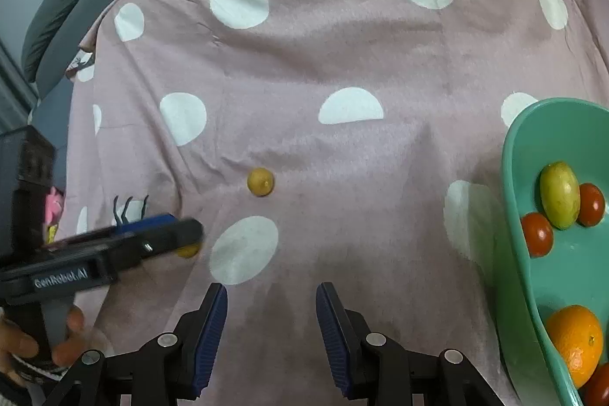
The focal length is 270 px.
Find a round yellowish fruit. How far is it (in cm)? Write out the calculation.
Position in the image: (259, 182)
Opposite edges: (260, 167), (260, 196)
Size in the image = 196 - 167 = 29 px
Real size ~ 2.7 cm
Depth = focal length * real size / size in the image = 270 * 2.7 / 29 = 25.1 cm
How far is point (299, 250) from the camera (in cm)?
20.2
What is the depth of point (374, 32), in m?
0.21
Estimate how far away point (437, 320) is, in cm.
10.8
